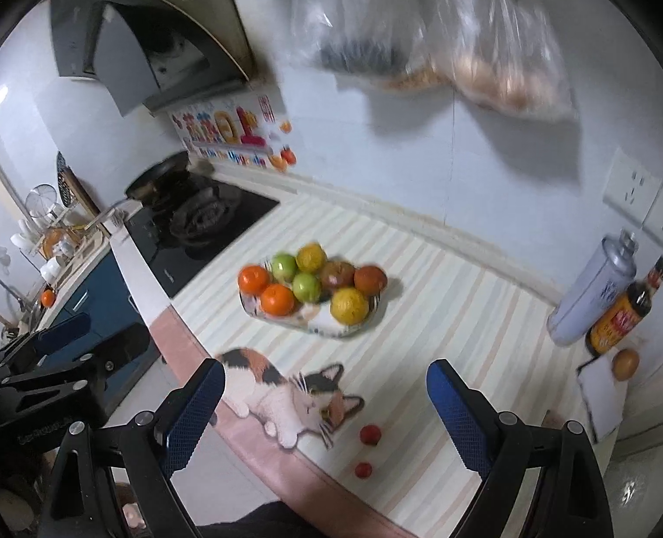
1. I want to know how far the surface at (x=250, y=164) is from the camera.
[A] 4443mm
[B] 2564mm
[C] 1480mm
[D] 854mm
[D]
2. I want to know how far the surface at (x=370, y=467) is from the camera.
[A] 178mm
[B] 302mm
[B]
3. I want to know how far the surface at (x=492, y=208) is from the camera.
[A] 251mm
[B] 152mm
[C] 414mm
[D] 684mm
[C]
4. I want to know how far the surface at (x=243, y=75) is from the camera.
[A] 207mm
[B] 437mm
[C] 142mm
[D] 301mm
[B]
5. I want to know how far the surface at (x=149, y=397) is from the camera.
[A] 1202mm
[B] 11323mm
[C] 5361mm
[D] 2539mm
[A]
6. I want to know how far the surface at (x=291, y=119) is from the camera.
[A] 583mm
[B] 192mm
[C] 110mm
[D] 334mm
[A]
